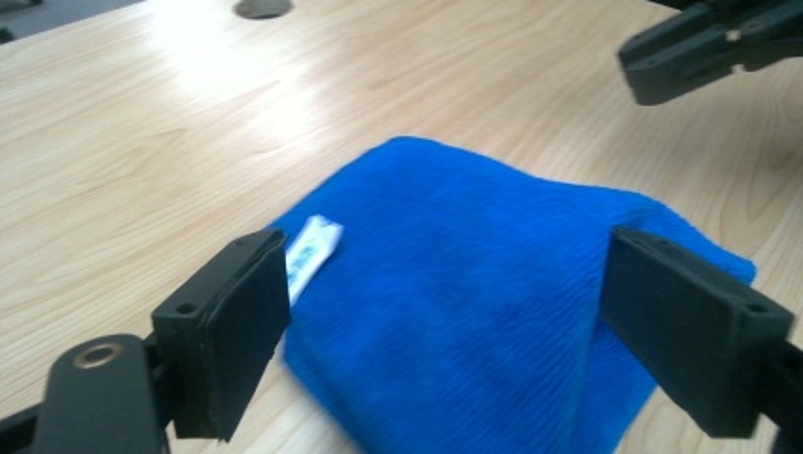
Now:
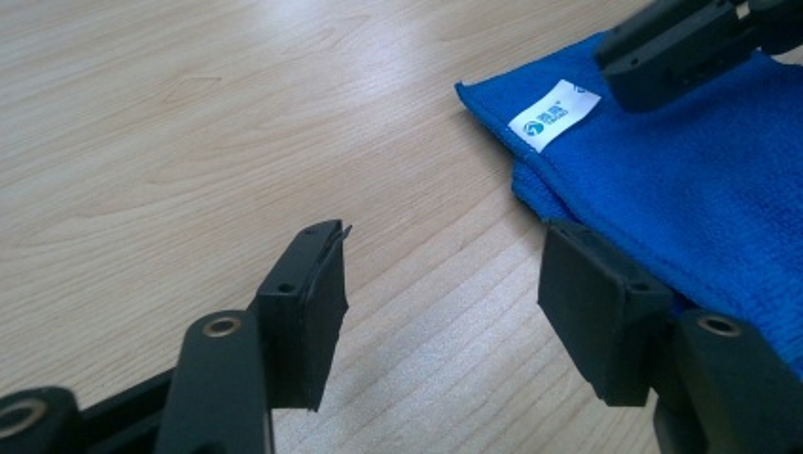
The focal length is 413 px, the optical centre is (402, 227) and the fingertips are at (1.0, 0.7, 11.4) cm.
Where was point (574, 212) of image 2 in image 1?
[324, 371]
